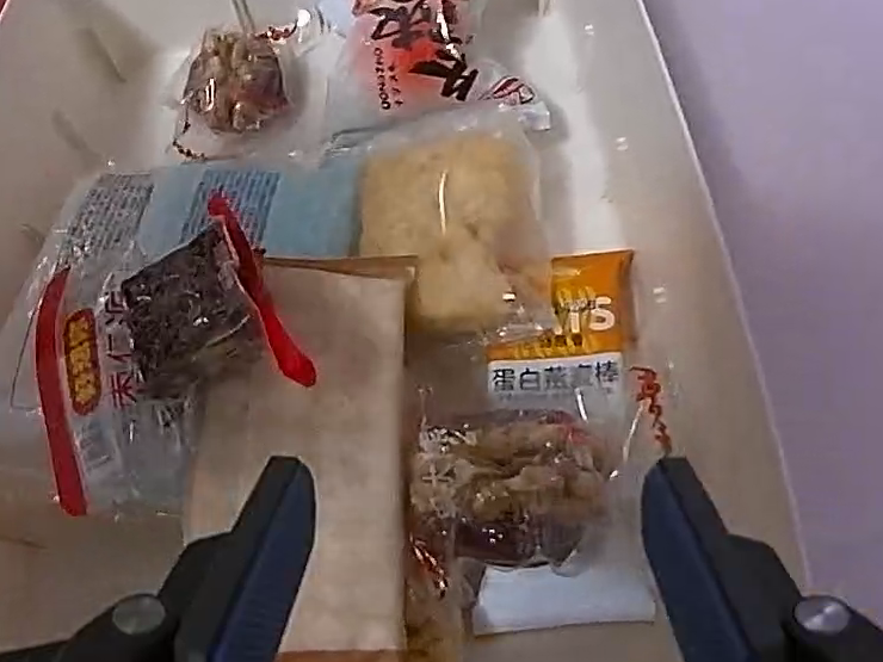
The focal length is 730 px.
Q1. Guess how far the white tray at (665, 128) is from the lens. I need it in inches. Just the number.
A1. 7.7

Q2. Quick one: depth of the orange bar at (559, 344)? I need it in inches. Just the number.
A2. 8.8

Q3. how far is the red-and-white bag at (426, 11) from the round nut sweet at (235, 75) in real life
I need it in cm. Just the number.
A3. 9.2

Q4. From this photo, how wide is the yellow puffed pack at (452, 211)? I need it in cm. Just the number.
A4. 6.1

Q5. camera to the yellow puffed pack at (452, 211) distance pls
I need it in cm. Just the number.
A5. 23.3

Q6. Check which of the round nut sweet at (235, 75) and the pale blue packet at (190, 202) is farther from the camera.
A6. round nut sweet

